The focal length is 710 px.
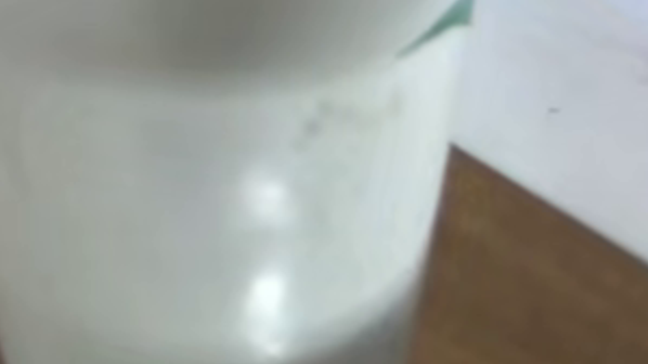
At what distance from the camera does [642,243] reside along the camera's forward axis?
370 millimetres

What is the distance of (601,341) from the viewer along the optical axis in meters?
0.36

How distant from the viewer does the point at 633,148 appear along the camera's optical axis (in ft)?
1.01

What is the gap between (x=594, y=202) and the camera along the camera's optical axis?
1.152 ft

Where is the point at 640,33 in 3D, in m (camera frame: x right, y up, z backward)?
(0.105, 0.050, -0.254)

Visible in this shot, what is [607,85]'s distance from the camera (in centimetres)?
28.1

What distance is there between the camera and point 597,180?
0.34m

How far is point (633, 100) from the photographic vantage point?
28.4 cm

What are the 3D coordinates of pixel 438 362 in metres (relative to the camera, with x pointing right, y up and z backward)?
(0.047, -0.077, -0.309)

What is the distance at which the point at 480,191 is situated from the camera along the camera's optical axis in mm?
345

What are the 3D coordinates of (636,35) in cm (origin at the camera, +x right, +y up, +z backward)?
(10.4, 5.0, -25.6)

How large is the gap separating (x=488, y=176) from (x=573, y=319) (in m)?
0.08

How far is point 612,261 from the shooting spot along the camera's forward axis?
37.6 cm
